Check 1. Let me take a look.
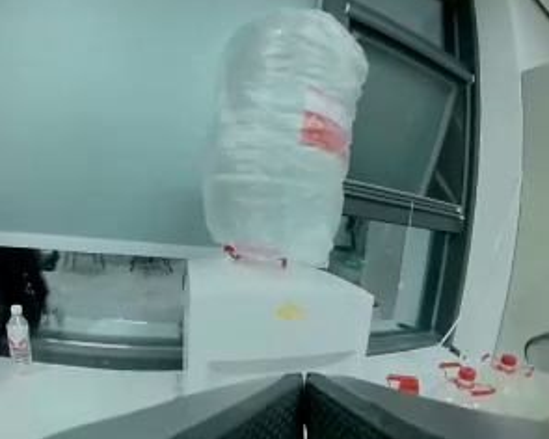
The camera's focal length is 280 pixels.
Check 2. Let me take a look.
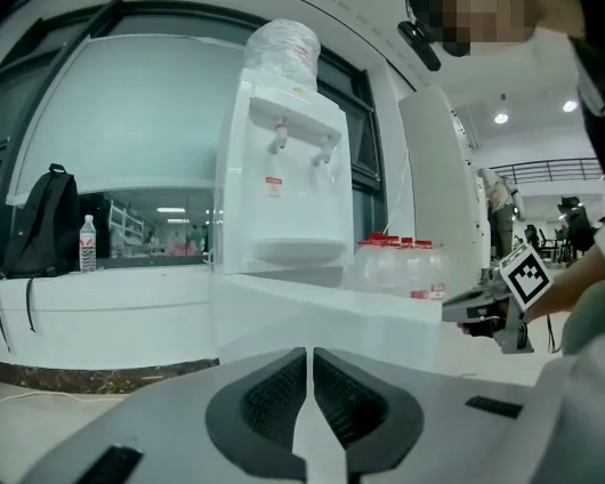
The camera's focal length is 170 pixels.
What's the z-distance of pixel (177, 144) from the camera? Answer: 73.7 centimetres
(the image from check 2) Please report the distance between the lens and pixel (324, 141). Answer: 36.0 centimetres
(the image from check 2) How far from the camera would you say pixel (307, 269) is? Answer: 33.4 centimetres
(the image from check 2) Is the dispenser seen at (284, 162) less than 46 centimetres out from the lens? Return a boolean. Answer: true
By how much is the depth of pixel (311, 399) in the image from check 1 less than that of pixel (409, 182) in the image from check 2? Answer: 112.8 centimetres
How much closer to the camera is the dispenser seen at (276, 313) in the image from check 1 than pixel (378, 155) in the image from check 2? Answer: 105.9 centimetres
